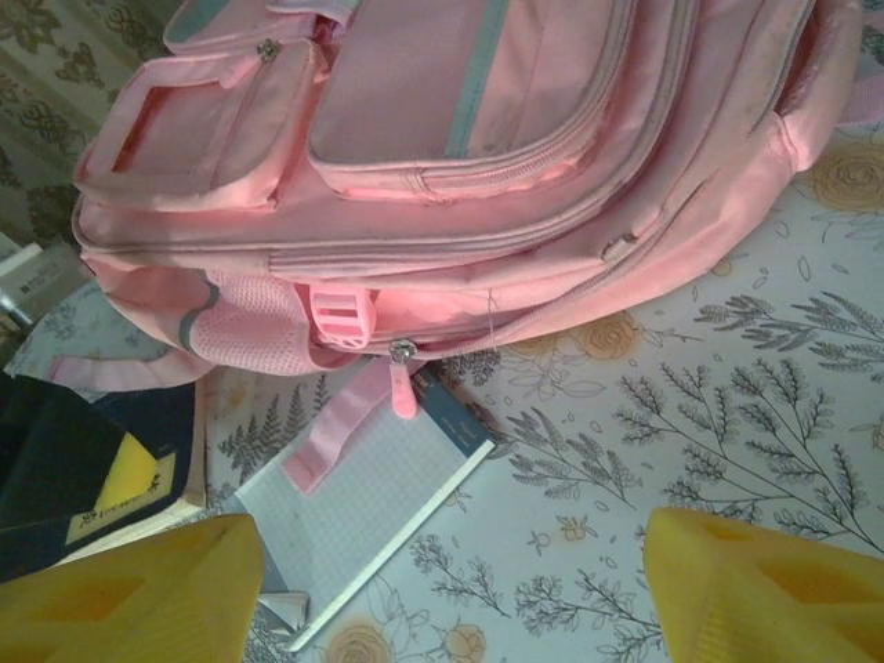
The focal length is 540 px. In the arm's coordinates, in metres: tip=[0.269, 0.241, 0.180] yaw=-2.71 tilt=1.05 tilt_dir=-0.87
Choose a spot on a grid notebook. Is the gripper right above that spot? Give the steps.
Grid notebook: at (373, 482)
Where the gripper would land: (619, 607)
Offset right in the picture ≈ -0.116 m
Offset up in the picture ≈ 0.064 m
Picture right, in the arm's axes = (cos(yaw), sin(yaw)) = (cos(-2.71), sin(-2.71)) = (-0.908, -0.418)
Picture up, in the arm's axes = (-sin(yaw), cos(yaw)) = (0.418, -0.908)
Move = offset right · picture right + offset up · picture up = -0.116 · (-0.908, -0.418) + 0.064 · (0.418, -0.908) = (0.132, -0.010) m
New position = tip + move = (0.269, 0.241) + (0.132, -0.010) = (0.401, 0.231) m
Length of the move = √(0.132² + (-0.010)²) = 0.132 m
Lined up (within 0.02 m)? 0.132 ≥ 0.02, so no
